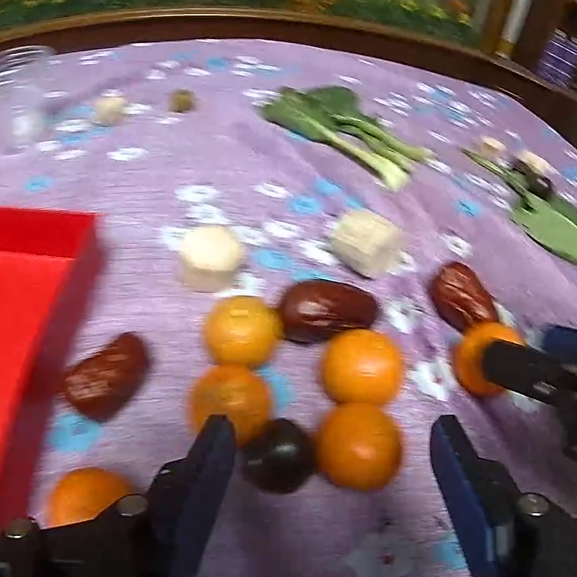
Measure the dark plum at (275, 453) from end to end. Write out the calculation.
Physical span ≈ 2.4 cm
Opposite edges: (258, 436), (305, 482)
Span in pixels = √((305 − 258)² + (482 − 436)²) = 66 px
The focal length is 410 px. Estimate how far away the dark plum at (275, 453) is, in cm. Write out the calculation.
Depth = focal length × physical span ÷ span in pixels = 410 × 2.4 ÷ 66 = 14.9 cm
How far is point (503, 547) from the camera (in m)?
0.066
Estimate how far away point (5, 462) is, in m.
0.101
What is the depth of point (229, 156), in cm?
30.3
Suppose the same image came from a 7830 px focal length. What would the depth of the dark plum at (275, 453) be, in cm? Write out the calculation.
Depth = focal length × physical span ÷ span in pixels = 7830 × 2.4 ÷ 66 = 284.7 cm
